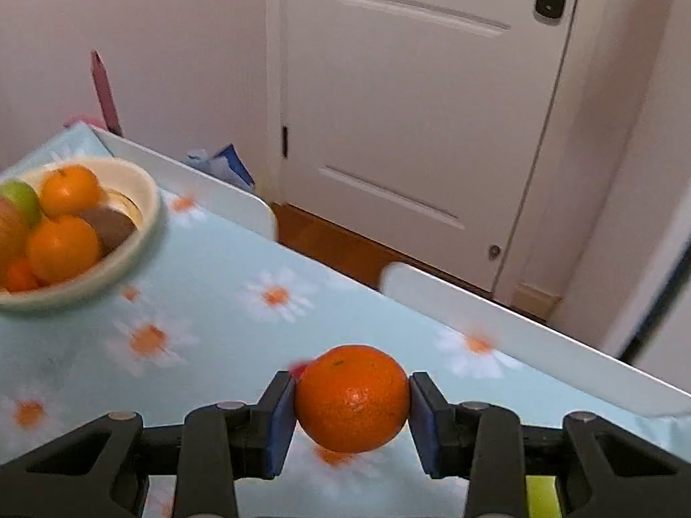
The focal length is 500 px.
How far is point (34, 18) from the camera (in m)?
0.74
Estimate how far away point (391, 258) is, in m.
1.58
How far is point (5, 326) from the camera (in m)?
0.33
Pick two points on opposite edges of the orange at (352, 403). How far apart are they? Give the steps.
Real span ≈ 2.9 cm
Edges: (352, 345), (352, 452)
Span in the image = 452 - 345 = 107 px
